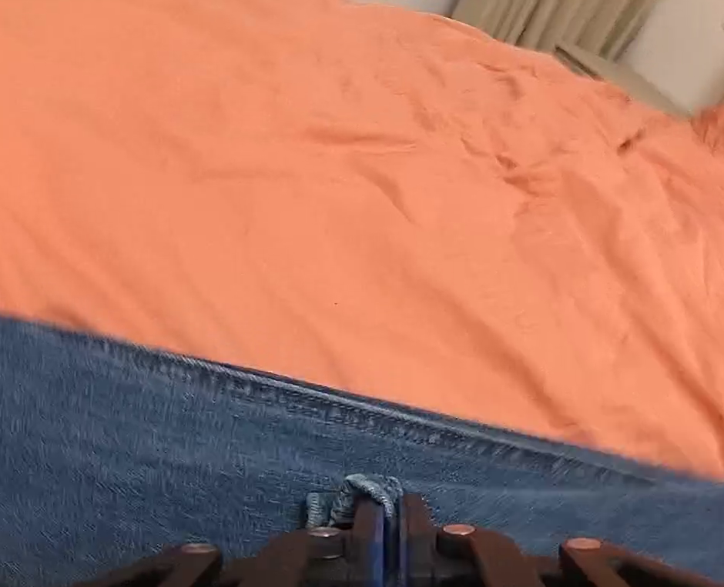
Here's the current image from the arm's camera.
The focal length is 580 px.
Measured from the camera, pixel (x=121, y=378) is 7 inches away.
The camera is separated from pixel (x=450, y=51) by 26 inches.
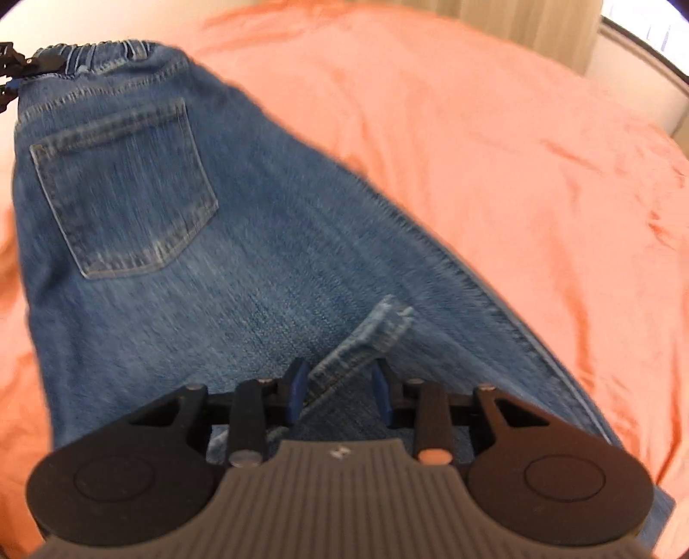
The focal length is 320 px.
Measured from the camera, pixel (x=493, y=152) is 9 inches away.
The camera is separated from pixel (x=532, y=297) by 7 inches.
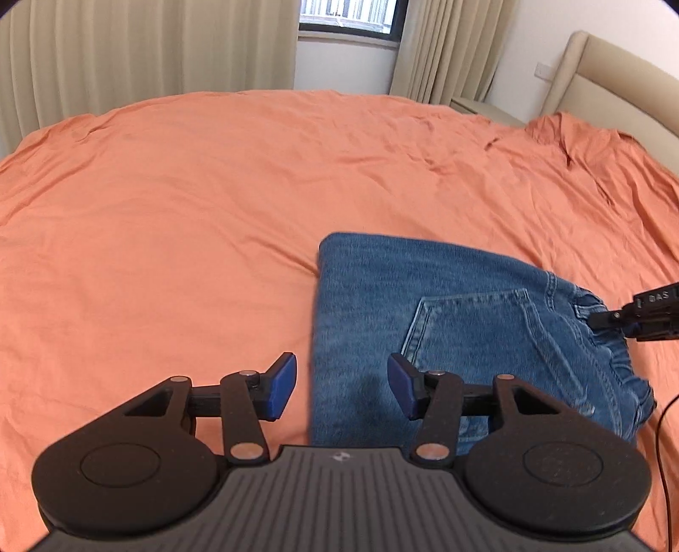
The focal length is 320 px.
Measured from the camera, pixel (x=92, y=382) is 7 inches away.
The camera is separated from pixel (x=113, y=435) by 2 inches.
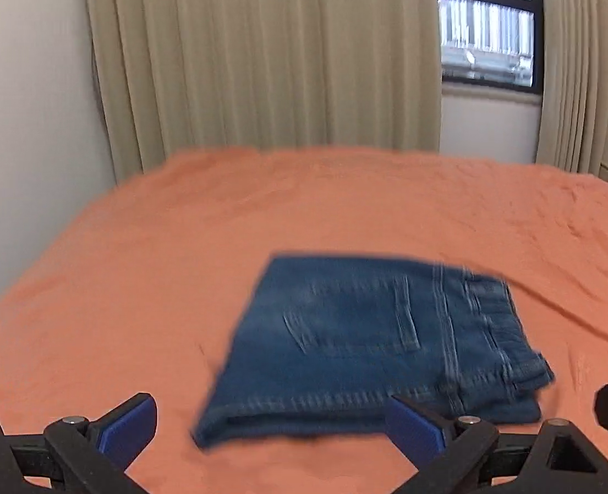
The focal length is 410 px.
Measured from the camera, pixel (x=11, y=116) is 43 inches away.
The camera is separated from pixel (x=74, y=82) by 56 inches.
